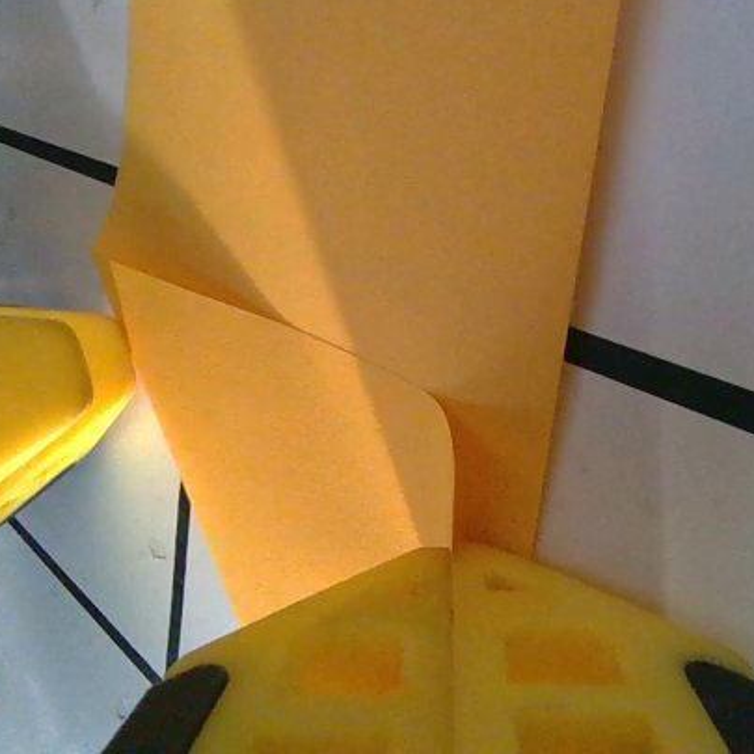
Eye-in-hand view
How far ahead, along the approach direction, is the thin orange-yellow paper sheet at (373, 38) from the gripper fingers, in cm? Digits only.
3.3

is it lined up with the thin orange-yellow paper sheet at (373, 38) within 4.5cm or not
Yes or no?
no

